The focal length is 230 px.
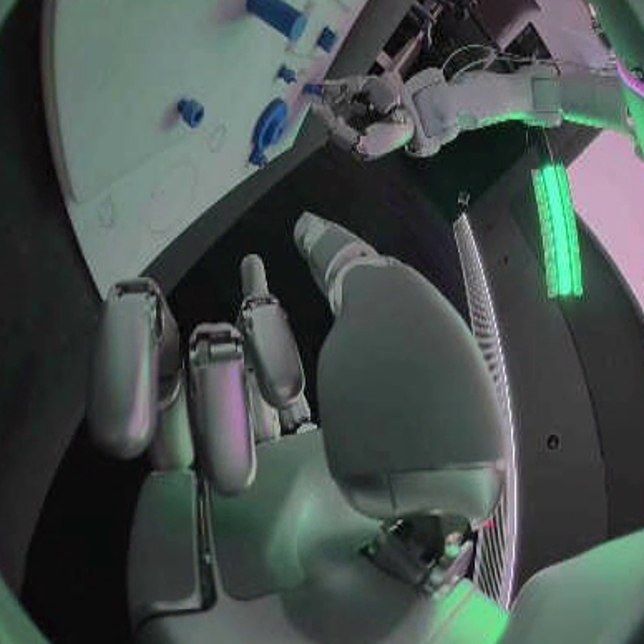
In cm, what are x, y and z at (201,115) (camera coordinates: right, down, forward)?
(-7.6, -10.4, 10.6)

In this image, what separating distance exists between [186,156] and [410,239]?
1.691 metres

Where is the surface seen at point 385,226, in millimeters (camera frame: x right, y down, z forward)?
(434, -511, 1432)

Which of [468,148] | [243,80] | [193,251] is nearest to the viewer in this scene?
[243,80]

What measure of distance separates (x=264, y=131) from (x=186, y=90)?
0.163 metres

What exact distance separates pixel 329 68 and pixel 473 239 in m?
2.502

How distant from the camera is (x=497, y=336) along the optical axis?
1.450 metres

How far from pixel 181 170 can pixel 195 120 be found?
2.54 inches

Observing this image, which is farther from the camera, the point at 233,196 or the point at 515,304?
the point at 515,304

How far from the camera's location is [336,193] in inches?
48.14

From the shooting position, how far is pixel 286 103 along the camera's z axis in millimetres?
234

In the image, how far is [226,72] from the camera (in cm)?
11.7

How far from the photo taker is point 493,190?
78.18 inches

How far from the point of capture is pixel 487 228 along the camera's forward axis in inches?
77.34

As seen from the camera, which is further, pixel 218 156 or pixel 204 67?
pixel 218 156

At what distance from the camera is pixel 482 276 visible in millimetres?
1822

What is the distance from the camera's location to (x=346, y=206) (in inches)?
48.83

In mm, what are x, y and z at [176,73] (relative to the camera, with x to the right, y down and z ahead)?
(-82, -111, 79)

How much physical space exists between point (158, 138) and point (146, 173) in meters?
0.024

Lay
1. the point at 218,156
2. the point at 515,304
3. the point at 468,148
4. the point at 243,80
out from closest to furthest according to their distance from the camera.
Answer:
1. the point at 243,80
2. the point at 218,156
3. the point at 515,304
4. the point at 468,148

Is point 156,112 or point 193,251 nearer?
point 156,112

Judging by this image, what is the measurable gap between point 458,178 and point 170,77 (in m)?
2.892

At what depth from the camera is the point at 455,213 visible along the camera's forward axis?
229.1 centimetres
